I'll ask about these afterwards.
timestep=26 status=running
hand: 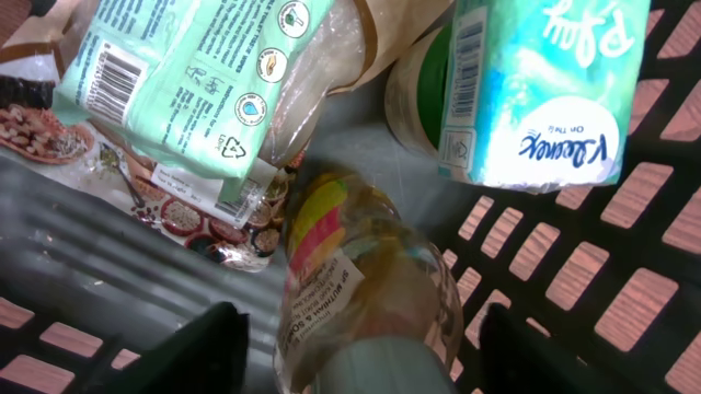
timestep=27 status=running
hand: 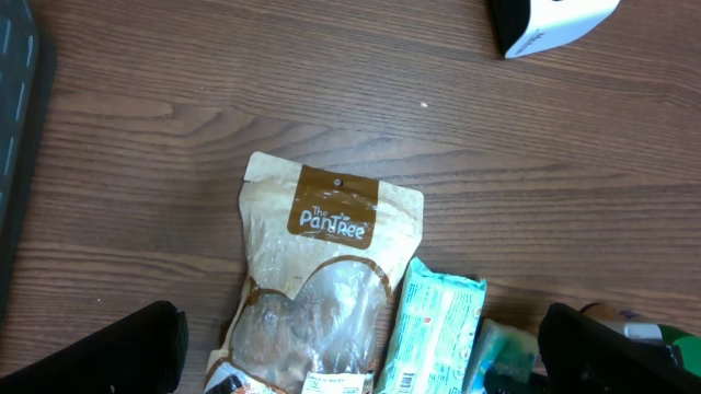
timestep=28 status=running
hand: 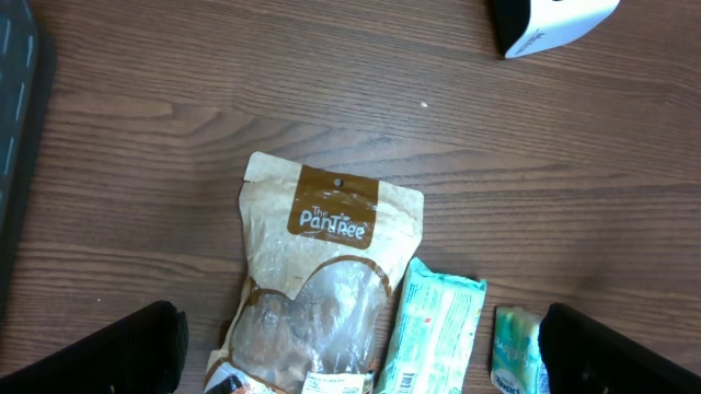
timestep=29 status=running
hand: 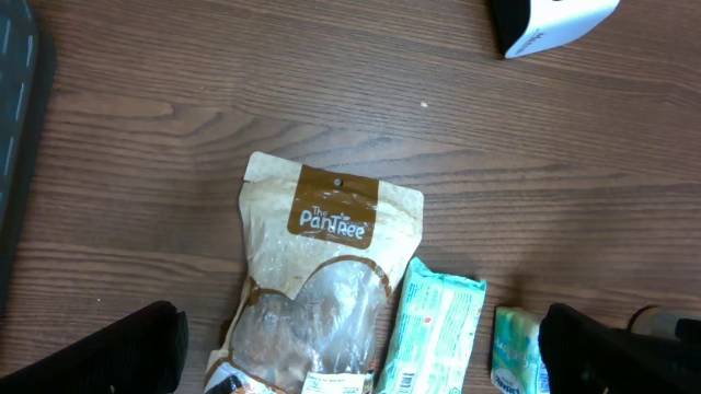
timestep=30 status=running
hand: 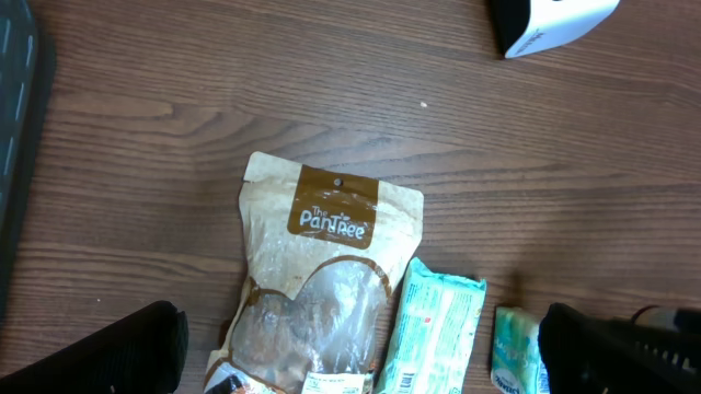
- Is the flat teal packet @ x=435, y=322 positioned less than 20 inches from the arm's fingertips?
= Yes
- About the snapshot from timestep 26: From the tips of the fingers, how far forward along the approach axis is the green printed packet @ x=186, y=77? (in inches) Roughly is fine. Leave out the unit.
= 4
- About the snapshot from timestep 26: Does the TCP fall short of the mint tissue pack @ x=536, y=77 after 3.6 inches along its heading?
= No
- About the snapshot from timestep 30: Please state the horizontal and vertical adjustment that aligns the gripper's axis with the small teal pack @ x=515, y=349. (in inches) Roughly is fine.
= right 6, down 7
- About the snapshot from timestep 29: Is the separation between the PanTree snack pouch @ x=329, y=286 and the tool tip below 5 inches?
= No
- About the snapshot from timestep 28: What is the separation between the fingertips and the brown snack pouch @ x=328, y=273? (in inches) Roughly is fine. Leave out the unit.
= 7
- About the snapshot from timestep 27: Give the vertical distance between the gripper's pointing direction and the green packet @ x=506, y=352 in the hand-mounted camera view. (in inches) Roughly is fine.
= down 7
